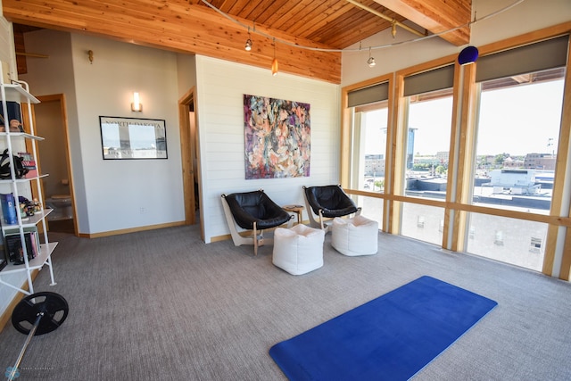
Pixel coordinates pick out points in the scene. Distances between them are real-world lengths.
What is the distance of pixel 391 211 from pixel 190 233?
11.6 ft

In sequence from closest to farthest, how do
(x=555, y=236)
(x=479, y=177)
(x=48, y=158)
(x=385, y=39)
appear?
(x=555, y=236) → (x=479, y=177) → (x=385, y=39) → (x=48, y=158)

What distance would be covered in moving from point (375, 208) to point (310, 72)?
278 cm

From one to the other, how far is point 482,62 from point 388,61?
4.53ft

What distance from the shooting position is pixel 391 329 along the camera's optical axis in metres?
2.05

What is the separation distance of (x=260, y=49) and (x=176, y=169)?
2.67 meters

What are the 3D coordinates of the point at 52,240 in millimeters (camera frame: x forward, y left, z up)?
(4258, 3801, -814)

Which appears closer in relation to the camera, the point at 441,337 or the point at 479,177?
the point at 441,337

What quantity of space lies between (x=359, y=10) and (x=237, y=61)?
192 centimetres

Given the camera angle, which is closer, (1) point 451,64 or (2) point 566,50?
(2) point 566,50

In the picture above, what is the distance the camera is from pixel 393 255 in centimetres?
356

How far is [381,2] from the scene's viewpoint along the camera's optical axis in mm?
2570

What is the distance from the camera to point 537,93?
3.04m

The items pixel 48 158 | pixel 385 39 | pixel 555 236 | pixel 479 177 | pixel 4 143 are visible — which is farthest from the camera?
pixel 48 158

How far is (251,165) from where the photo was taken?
4418 mm

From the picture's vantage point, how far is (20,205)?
2.28m

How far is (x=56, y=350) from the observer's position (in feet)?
6.01

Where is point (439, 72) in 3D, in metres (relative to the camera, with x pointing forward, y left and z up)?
(3.76, -2.22, 1.70)

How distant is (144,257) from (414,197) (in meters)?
4.11

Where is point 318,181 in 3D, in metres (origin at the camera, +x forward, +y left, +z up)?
(5.29, -0.68, 0.18)

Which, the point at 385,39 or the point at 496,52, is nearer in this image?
the point at 496,52

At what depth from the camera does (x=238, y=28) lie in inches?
156

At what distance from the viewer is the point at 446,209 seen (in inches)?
148
